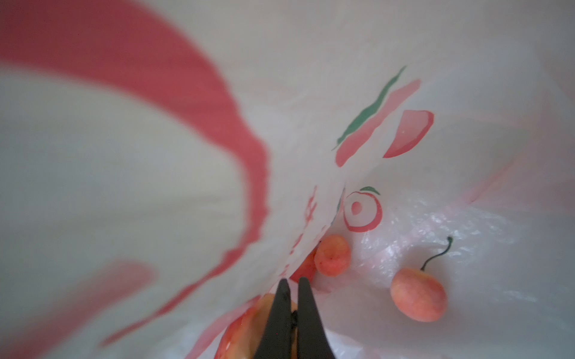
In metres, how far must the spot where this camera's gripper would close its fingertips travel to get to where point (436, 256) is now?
0.166

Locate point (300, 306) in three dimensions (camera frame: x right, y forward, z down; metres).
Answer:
(0.002, 0.074, 0.046)

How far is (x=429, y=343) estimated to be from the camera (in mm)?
175

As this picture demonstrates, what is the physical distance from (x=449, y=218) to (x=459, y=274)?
0.046m

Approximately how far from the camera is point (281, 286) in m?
0.086

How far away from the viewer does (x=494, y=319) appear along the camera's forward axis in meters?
0.158

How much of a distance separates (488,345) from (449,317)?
2.6cm

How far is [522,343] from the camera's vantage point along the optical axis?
147 mm

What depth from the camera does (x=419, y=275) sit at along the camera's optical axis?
0.619 ft

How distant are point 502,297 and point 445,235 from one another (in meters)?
0.053

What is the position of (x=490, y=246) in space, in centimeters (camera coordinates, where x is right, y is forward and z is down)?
(16.6, 17.0, 5.8)

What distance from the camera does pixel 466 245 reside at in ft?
0.589

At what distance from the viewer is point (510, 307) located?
6.10 inches

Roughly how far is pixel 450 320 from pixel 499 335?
0.098 feet

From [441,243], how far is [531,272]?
0.186 feet

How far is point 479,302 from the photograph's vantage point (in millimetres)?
165

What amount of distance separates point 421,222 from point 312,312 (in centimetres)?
18.0

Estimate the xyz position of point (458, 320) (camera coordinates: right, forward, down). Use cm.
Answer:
(13.8, 16.9, 11.5)

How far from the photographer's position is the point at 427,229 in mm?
199
